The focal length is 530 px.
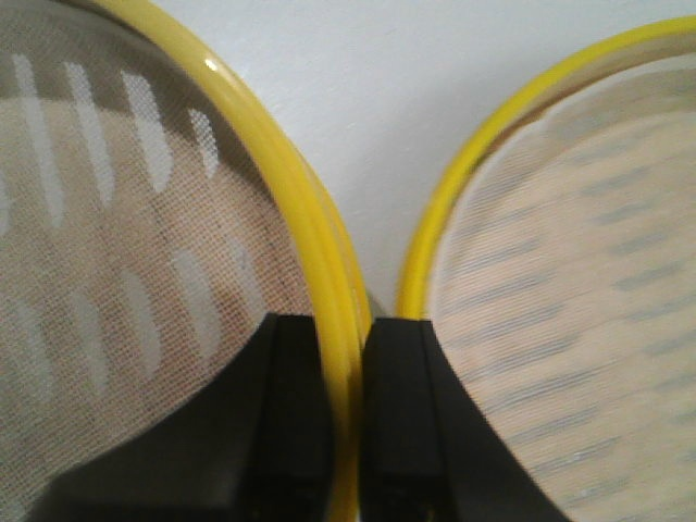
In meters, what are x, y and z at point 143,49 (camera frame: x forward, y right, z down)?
(0.140, -0.054, -0.049)

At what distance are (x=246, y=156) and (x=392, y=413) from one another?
0.281ft

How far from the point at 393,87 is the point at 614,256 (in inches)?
5.10

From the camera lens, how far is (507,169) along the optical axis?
0.218 meters

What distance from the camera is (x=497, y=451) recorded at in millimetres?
77

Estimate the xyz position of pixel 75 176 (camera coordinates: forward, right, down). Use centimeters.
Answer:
(15.9, -8.1, -1.8)

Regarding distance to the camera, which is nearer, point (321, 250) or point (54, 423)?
point (321, 250)

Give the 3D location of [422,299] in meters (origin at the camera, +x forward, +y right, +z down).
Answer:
(0.189, 0.026, 0.022)

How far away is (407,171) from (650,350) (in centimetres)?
12.8

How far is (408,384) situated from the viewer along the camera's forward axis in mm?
91

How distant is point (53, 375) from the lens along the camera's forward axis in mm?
162

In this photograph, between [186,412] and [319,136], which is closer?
[186,412]

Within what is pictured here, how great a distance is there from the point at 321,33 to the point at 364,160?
0.072 meters

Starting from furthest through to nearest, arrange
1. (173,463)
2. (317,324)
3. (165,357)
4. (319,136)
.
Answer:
1. (319,136)
2. (165,357)
3. (317,324)
4. (173,463)

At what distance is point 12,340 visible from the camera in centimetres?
16.4

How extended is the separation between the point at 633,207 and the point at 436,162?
3.43 inches

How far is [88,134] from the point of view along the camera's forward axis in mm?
155

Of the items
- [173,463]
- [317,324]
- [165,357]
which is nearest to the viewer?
[173,463]

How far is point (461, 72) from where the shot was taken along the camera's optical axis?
0.874 feet

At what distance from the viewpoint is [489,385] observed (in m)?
0.212

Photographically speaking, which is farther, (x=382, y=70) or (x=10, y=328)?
(x=382, y=70)

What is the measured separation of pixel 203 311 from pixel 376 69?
169mm

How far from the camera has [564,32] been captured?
0.263 m
